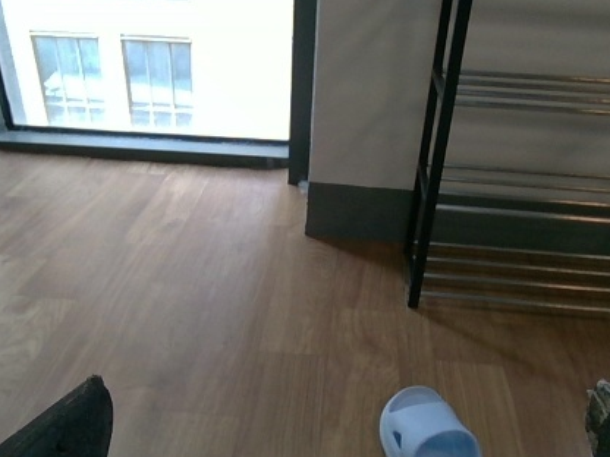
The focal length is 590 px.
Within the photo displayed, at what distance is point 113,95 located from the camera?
6.017ft

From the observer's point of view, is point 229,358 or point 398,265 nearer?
point 229,358

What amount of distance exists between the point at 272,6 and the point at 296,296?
3.288 feet

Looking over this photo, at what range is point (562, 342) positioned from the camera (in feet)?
2.964

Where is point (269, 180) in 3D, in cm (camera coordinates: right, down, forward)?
(-9.2, -11.9, 150.7)

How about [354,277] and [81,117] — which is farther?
[81,117]

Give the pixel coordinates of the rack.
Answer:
[584,194]

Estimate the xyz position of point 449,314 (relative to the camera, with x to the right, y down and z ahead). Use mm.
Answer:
(239, 143, 967)

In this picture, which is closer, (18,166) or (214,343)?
(214,343)

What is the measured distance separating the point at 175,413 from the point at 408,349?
35.9 centimetres

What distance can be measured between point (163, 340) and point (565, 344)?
62.1 cm

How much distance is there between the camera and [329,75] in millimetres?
1117

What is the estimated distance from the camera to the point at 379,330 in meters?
0.924

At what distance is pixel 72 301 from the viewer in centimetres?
98.6

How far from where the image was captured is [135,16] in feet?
5.665

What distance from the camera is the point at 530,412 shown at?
77.4 centimetres

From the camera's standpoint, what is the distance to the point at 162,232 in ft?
4.055

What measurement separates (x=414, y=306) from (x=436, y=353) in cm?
12.4
